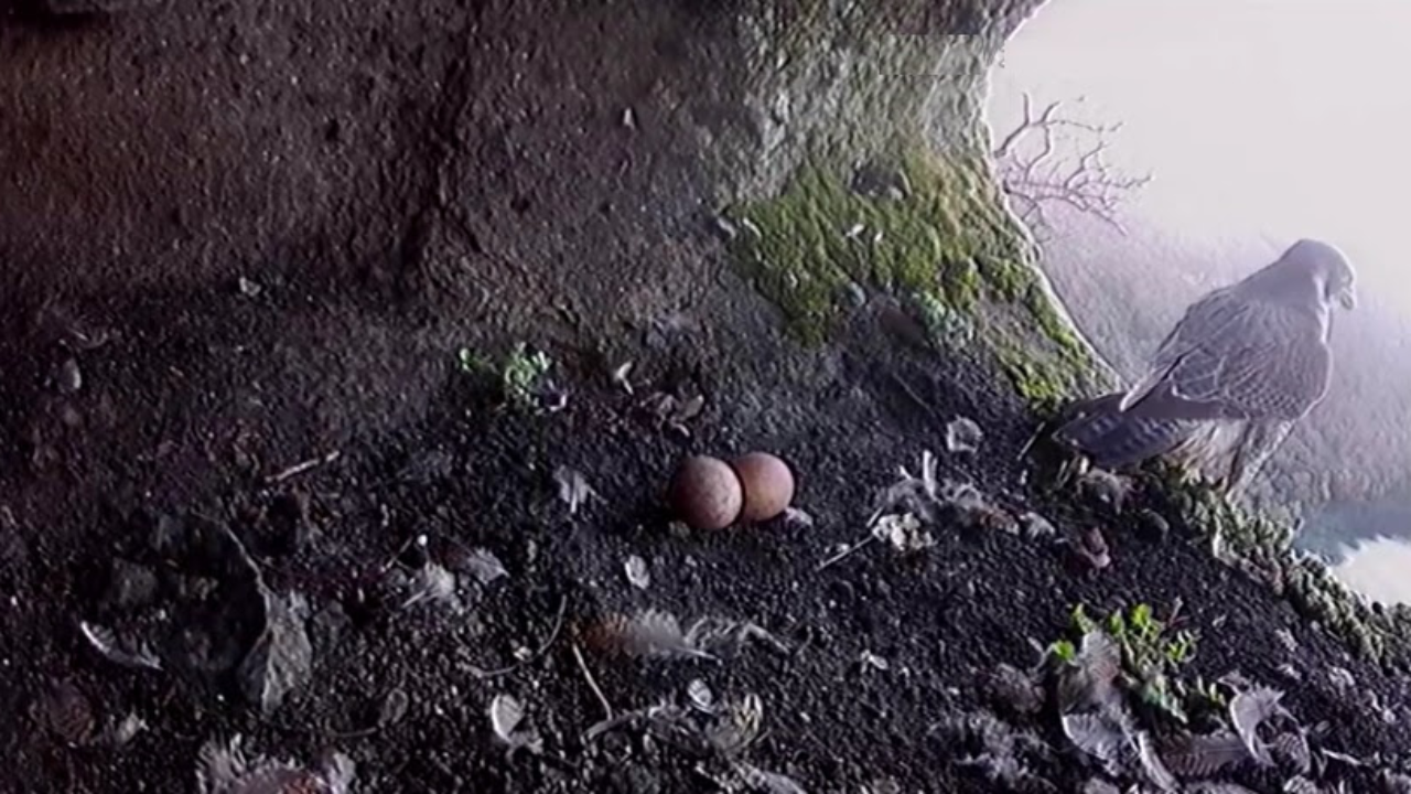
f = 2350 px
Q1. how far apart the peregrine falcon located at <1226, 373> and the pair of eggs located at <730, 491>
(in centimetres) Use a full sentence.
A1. Measured in 3D, the distance from the peregrine falcon located at <1226, 373> to the pair of eggs located at <730, 491> is 50 cm.

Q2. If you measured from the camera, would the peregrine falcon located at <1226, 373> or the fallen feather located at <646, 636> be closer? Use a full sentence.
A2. Of the peregrine falcon located at <1226, 373> and the fallen feather located at <646, 636>, the one in front from the camera's view is the fallen feather.

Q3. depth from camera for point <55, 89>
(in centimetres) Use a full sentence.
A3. The z-distance from the camera to point <55, 89> is 167 cm.

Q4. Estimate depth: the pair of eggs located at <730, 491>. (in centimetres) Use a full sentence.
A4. The camera is separated from the pair of eggs located at <730, 491> by 169 cm.

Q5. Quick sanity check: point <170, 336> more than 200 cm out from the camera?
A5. no

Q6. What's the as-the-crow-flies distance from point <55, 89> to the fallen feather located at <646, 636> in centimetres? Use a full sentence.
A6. The distance from point <55, 89> to the fallen feather located at <646, 636> is 57 cm.

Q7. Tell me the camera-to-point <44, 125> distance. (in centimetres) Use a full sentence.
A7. In this image, the depth of point <44, 125> is roughly 167 cm.

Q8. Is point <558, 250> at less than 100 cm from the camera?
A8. no

